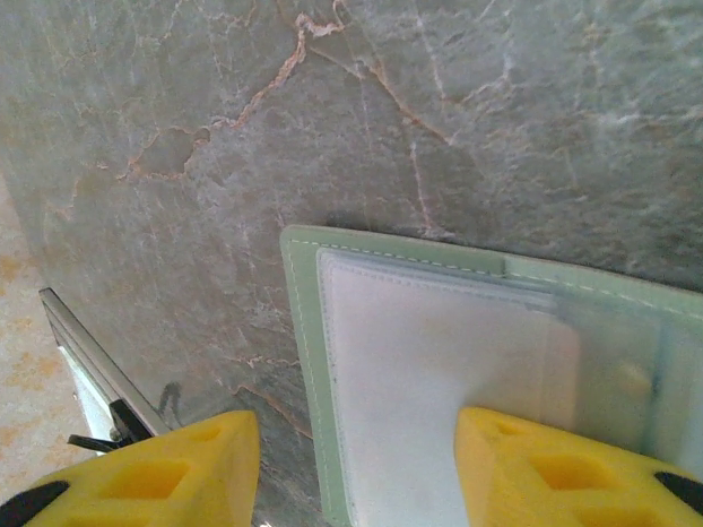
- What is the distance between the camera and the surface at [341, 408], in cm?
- Approx. 12.4 cm.
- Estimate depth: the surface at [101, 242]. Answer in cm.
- Approx. 26.4 cm.
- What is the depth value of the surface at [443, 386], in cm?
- Approx. 9.5 cm.
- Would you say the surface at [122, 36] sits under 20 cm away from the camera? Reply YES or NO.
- YES.
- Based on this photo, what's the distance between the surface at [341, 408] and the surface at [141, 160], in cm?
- Approx. 13.2 cm.
